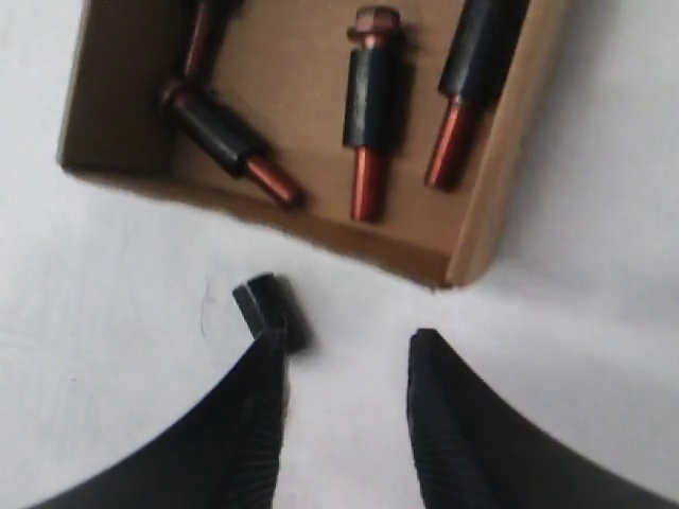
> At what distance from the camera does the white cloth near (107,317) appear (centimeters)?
24.8cm
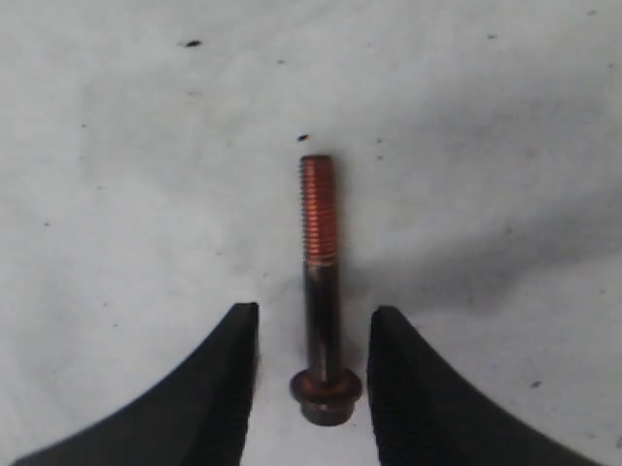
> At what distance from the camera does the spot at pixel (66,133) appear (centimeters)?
14.5cm
